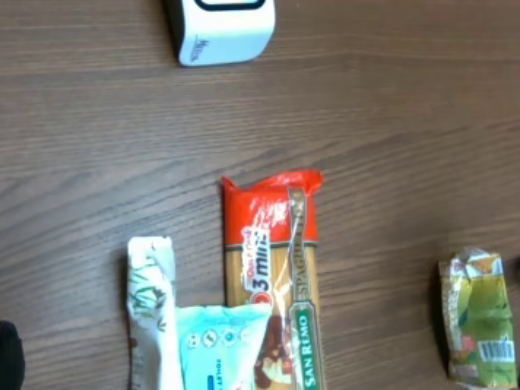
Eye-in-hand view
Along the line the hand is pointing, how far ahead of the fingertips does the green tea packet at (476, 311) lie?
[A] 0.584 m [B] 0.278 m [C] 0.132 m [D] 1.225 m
[B] 0.278 m
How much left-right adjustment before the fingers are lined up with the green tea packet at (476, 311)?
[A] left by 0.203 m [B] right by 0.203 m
[B] right by 0.203 m
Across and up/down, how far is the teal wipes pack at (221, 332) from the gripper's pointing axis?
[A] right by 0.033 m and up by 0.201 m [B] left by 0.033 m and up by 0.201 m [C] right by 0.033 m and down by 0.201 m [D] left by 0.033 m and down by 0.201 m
[D] left by 0.033 m and down by 0.201 m
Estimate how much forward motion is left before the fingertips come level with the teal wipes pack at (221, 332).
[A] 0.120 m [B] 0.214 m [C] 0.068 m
[B] 0.214 m
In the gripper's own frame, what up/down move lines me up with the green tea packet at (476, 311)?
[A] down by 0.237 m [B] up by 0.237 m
[A] down by 0.237 m
